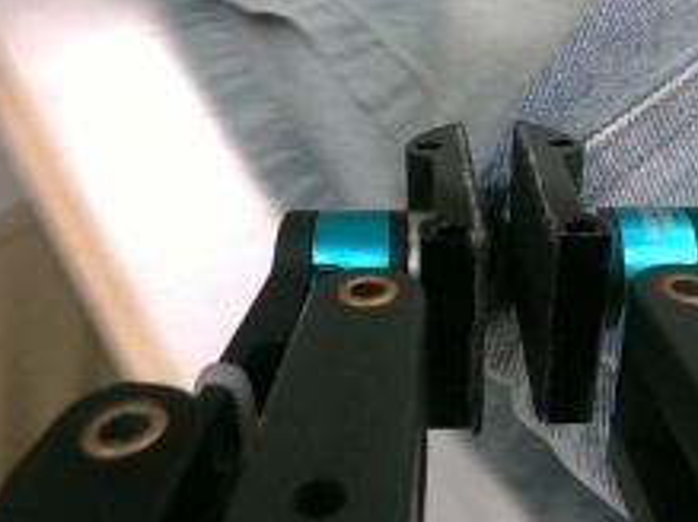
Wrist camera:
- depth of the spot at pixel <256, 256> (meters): 0.185
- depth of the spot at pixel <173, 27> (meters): 0.237
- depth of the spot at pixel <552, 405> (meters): 0.091
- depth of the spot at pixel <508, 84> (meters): 0.170
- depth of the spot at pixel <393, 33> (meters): 0.193
